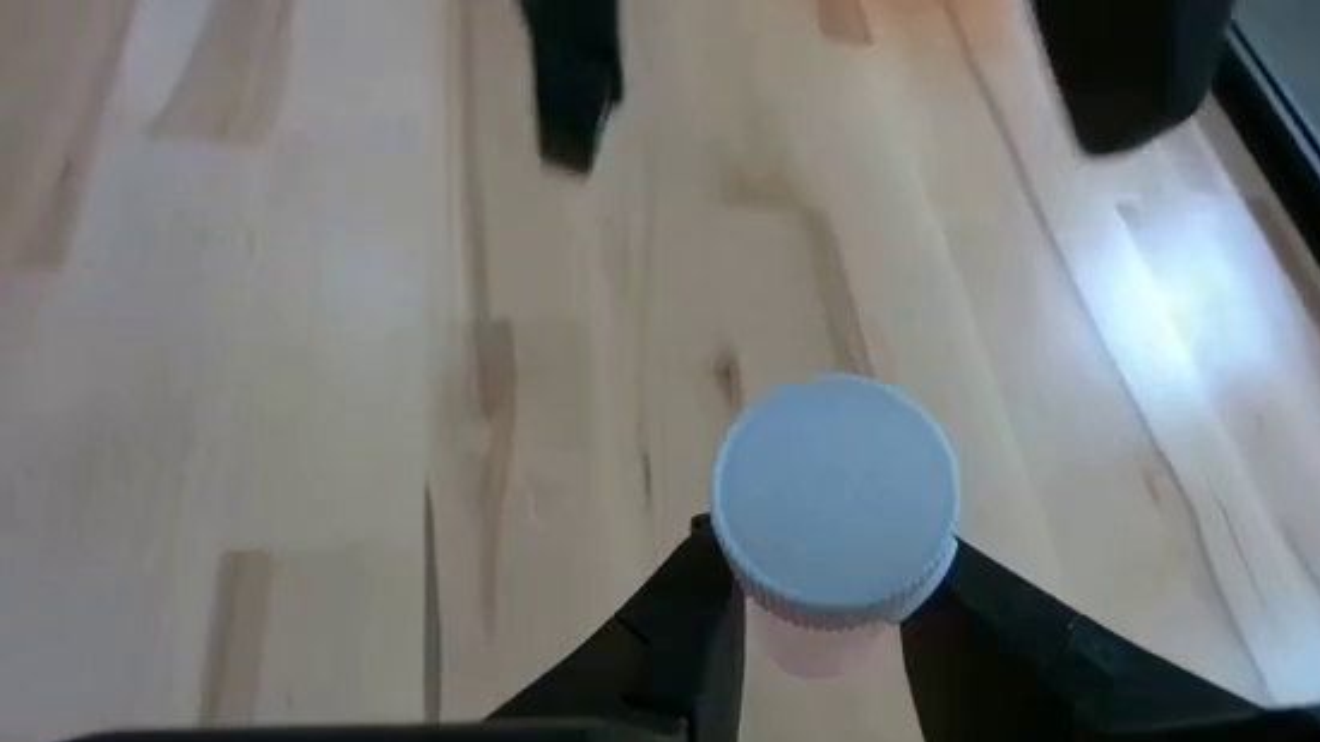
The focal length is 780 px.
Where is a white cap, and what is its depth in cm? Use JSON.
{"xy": [836, 500], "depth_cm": 7.9}
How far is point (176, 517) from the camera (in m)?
0.18
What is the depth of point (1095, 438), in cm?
25.7
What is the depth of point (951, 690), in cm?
8.3
